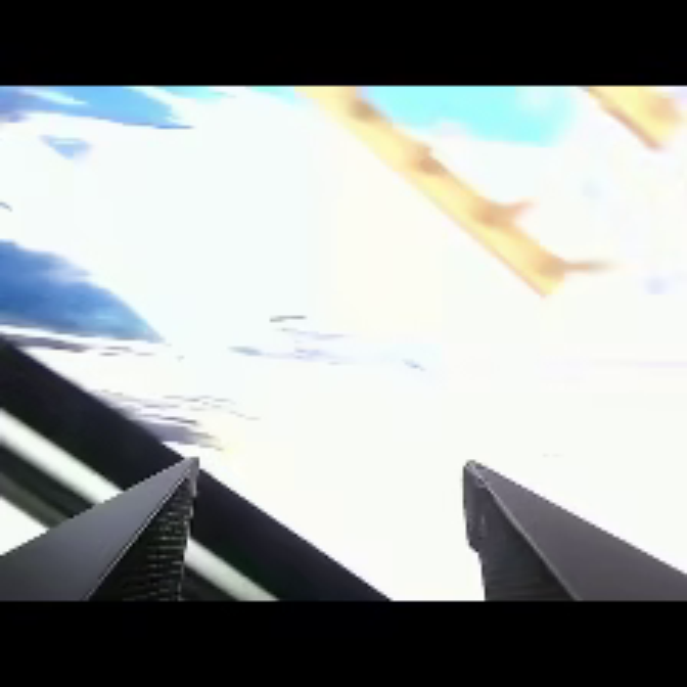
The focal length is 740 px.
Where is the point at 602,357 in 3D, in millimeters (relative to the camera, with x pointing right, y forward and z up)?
(154, 403, 0)

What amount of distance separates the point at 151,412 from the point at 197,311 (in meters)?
0.060

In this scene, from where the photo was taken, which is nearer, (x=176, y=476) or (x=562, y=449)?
(x=176, y=476)

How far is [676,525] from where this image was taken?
414 mm

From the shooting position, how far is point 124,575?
106mm

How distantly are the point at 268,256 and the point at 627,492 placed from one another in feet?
0.781

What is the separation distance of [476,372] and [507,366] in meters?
0.017

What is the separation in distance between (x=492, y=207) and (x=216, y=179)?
14.6 cm

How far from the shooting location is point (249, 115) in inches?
15.02

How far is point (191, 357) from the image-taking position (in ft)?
1.296

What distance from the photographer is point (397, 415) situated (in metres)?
0.403

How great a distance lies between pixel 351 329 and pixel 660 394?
0.175m

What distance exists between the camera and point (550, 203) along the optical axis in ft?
1.290

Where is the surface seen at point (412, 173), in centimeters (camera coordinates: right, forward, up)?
(4.8, 38.9, 9.7)

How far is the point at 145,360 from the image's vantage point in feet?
1.293

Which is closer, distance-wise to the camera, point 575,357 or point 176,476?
point 176,476

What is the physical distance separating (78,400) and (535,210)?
0.868 ft

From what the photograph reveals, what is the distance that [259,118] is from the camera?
382 millimetres

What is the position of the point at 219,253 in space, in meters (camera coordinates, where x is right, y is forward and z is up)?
(-0.053, 0.389, 0.055)

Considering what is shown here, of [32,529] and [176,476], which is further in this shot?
[32,529]

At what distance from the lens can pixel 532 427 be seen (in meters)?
0.406
